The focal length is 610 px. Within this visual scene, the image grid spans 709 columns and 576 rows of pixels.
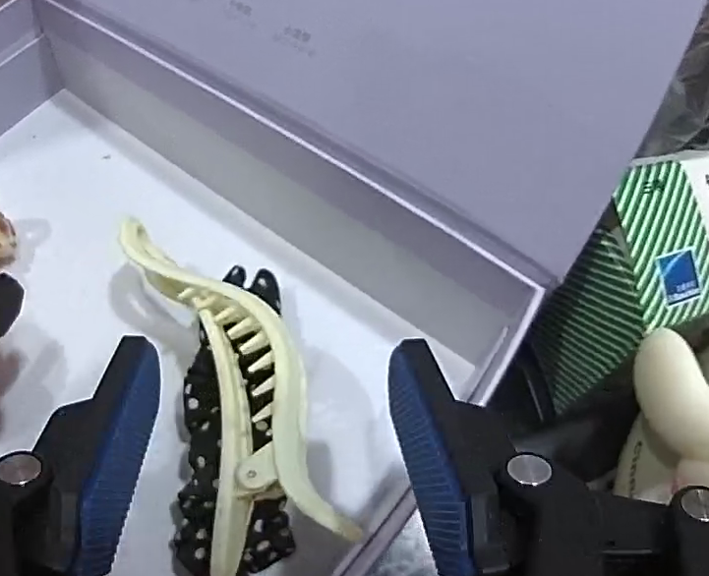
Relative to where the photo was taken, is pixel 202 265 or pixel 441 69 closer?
pixel 441 69

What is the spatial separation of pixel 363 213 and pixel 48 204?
12.7cm

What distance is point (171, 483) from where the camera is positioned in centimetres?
17.0

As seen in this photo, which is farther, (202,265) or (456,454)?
(202,265)

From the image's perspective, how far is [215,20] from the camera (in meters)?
0.162

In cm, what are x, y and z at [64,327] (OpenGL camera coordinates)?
(-9.7, -1.6, -18.9)

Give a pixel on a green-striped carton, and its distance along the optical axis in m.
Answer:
[669,247], 0.132 m

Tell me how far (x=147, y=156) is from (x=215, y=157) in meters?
0.043

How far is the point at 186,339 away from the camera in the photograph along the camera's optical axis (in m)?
0.192

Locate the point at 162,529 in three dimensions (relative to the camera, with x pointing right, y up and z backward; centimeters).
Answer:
(-5.4, -7.3, -16.3)

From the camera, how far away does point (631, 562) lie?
2.93 inches

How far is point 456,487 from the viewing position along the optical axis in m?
0.085

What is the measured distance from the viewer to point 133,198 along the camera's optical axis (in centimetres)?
21.6

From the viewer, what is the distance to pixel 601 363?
0.151 metres

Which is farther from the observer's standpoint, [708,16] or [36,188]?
[36,188]

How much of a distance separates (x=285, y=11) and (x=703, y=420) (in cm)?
14.2

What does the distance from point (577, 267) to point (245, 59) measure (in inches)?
4.31

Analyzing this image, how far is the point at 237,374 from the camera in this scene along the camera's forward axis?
15.1 centimetres
